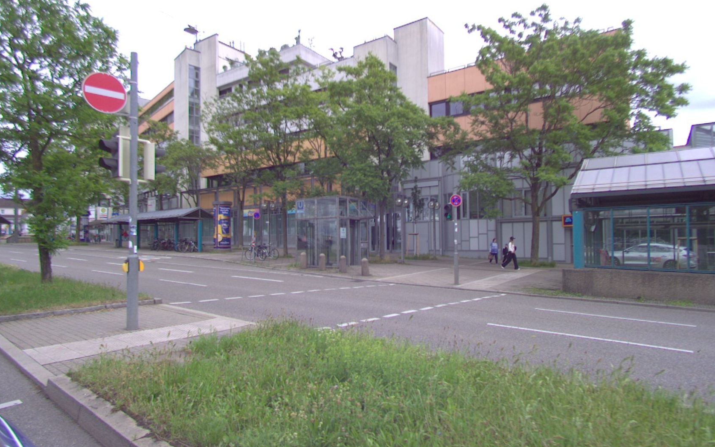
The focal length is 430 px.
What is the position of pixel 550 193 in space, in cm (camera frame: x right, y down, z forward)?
(1297, -198, 2865)

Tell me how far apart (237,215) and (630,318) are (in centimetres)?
3892

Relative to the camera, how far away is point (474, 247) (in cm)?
3074

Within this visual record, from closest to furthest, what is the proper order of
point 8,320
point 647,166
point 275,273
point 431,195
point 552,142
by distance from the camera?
1. point 8,320
2. point 647,166
3. point 275,273
4. point 552,142
5. point 431,195

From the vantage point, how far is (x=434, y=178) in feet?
110

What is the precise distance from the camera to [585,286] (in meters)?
12.6

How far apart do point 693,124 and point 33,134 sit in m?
30.4

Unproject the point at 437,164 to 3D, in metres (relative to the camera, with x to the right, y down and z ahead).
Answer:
(6.24, -4.48, 33.45)

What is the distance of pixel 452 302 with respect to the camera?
10.7 meters

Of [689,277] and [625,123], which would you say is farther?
[625,123]

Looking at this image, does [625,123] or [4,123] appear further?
[625,123]

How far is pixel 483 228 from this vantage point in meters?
30.6

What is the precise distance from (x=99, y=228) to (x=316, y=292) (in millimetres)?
80372

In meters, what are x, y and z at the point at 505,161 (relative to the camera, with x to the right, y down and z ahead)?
(10.56, -4.31, 30.45)

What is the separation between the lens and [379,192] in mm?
23220

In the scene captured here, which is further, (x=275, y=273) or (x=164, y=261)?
(x=164, y=261)

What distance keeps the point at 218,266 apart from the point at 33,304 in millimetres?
17057

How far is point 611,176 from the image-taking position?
13683 mm

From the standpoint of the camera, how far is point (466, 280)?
16948 mm

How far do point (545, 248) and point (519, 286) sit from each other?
1564 centimetres

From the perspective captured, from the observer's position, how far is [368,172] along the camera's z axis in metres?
22.5

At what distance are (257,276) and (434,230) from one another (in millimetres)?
18472

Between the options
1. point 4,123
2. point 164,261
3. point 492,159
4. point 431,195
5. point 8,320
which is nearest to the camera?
point 8,320
